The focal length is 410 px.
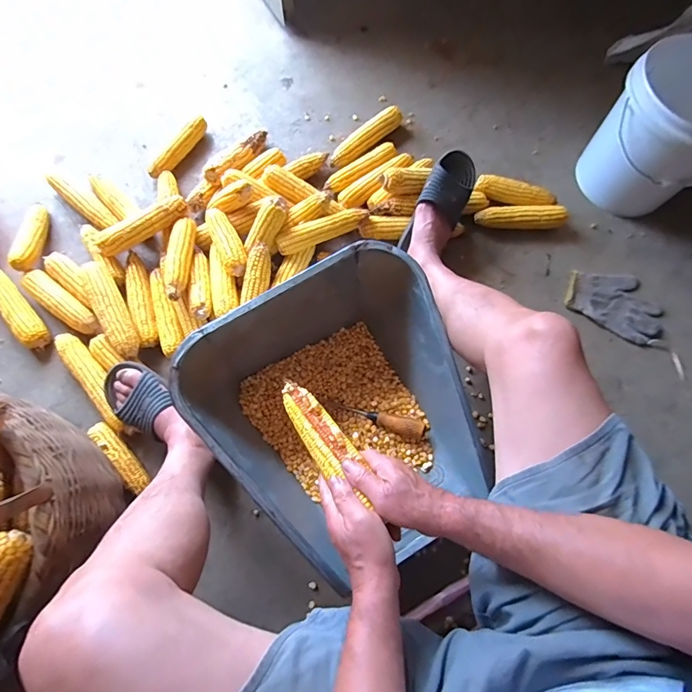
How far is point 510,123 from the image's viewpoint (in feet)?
3.856

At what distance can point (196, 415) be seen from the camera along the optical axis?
0.634 meters

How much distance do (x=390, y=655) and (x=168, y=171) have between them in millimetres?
1086

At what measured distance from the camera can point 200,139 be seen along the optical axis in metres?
1.077

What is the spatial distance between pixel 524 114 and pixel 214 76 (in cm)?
91.1

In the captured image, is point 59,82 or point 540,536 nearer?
point 540,536

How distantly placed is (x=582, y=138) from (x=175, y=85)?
1176 mm

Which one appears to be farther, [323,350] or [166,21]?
[166,21]

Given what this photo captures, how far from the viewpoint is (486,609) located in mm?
447

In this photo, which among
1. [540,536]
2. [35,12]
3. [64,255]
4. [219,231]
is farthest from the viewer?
[35,12]

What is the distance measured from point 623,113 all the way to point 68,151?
4.402ft

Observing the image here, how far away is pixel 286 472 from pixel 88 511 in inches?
11.98

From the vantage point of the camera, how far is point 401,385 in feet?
2.689

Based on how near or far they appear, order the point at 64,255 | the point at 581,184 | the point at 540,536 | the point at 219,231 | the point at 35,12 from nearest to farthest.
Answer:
the point at 540,536 < the point at 219,231 < the point at 64,255 < the point at 581,184 < the point at 35,12

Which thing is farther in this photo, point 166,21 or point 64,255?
point 166,21

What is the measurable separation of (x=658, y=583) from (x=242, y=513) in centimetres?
67.0

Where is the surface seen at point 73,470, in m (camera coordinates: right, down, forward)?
(-0.381, 0.175, 0.578)

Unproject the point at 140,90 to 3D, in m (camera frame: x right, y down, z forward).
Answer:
(-0.592, -0.738, 1.192)

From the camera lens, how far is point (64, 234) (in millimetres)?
997

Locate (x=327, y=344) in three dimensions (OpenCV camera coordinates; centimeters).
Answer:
(-3.9, -0.4, 88.1)

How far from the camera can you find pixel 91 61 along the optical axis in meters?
1.245

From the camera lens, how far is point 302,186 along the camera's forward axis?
0.943m

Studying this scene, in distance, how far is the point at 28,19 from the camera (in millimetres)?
1289
